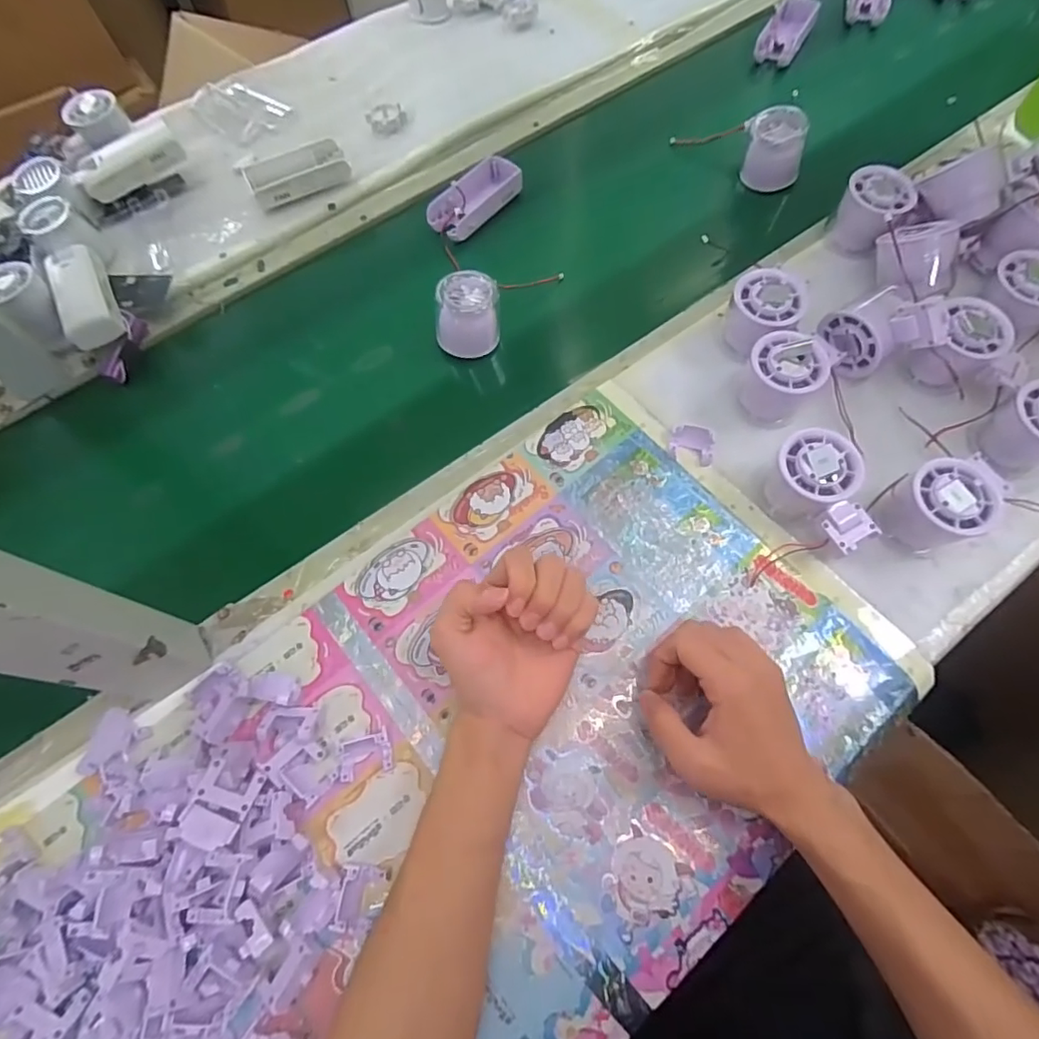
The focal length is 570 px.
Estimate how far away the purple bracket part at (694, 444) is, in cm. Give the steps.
Opposite edges: (668, 444), (714, 444)
Physical size ≈ 3.8 cm
Size in pixels = 714 − 668 = 46 px
Distance = focal length × physical size / size in pixels = 570 × 3.8 / 46 = 47.1 cm
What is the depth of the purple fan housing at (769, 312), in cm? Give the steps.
Opposite edges: (748, 271), (747, 355)
Physical size ≈ 7.2 cm
Size in pixels = √((748 − 747)² + (355 − 271)²) = 84 px
Distance = focal length × physical size / size in pixels = 570 × 7.2 / 84 = 48.9 cm
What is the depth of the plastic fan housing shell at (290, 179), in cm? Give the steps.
Opposite edges: (251, 190), (344, 157)
Physical size ≈ 10.7 cm
Size in pixels = √((344 − 251)² + (190 − 157)²) = 99 px
Distance = focal length × physical size / size in pixels = 570 × 10.7 / 99 = 61.6 cm
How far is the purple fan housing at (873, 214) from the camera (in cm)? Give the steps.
Opposite edges: (830, 240), (903, 172)
Physical size ≈ 9.3 cm
Size in pixels = √((903 − 830)² + (240 − 172)²) = 100 px
Distance = focal length × physical size / size in pixels = 570 × 9.3 / 100 = 53.0 cm
